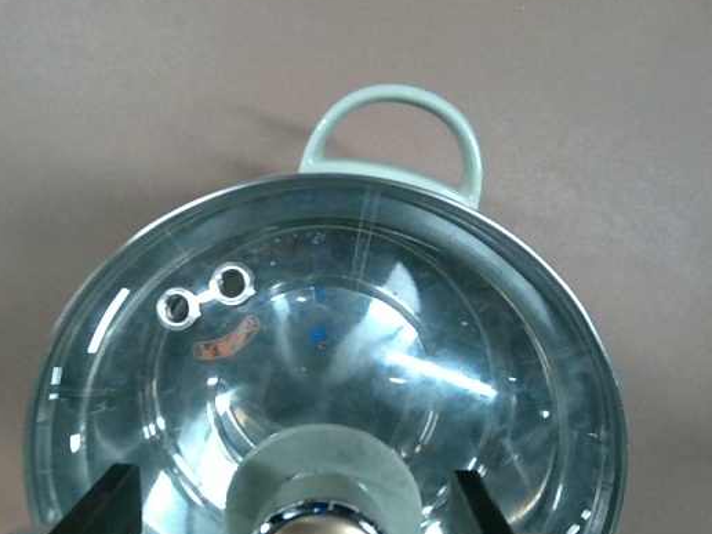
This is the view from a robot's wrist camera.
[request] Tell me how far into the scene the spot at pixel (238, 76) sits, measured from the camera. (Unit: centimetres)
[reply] The camera is 31.5 cm from the spot at pixel (238, 76).
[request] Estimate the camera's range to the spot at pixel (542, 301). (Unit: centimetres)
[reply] It's about 20.3 cm away.
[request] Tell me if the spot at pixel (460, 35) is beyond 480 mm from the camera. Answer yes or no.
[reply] No.
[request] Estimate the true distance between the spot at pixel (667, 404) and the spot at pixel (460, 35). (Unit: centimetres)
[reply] I get 27.0 cm.
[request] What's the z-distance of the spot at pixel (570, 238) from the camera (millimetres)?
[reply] Depth: 338 mm.
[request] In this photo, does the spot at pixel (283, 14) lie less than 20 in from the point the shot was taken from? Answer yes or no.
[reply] Yes.
